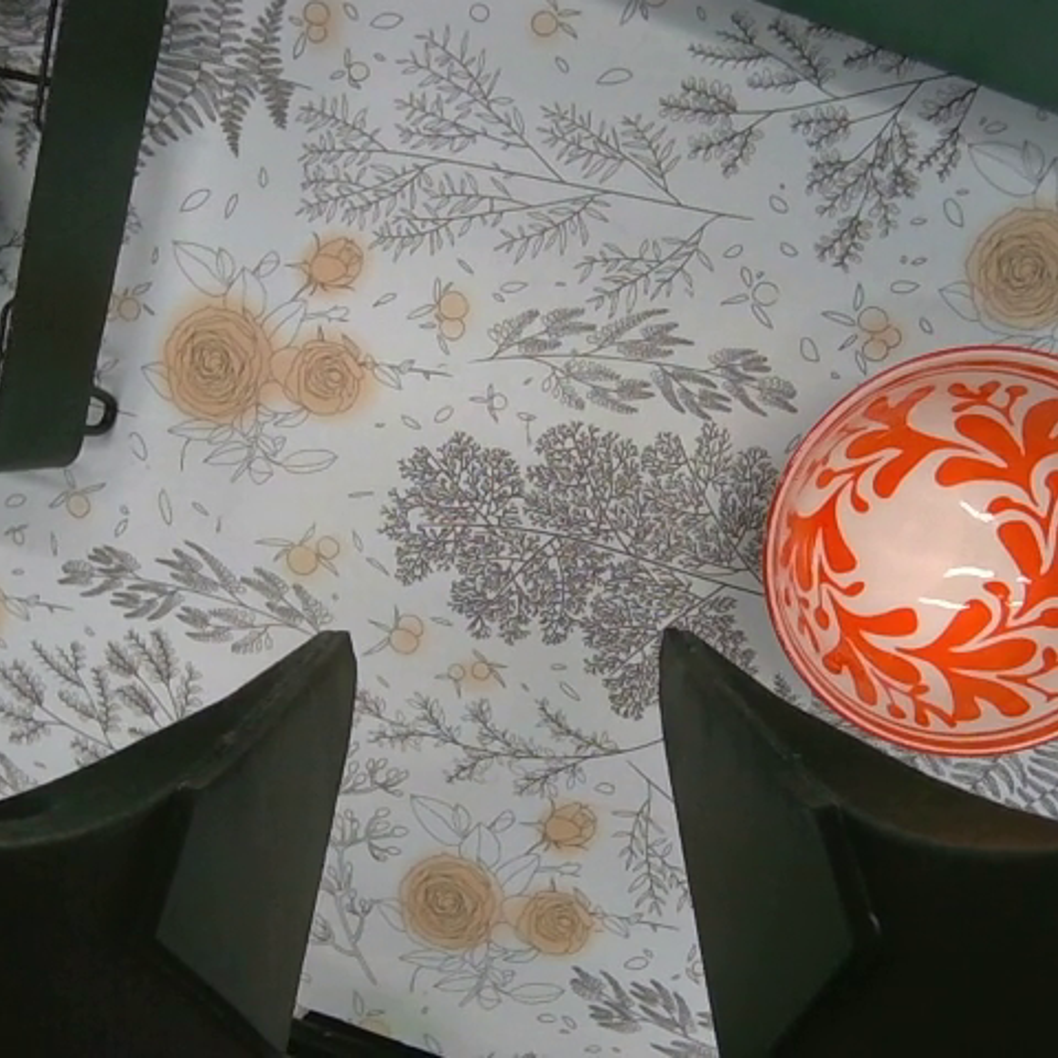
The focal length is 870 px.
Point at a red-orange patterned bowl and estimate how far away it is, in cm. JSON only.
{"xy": [979, 534], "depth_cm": 27.6}
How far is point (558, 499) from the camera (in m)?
0.31
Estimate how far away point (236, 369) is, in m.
0.31
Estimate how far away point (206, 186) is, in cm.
30.5
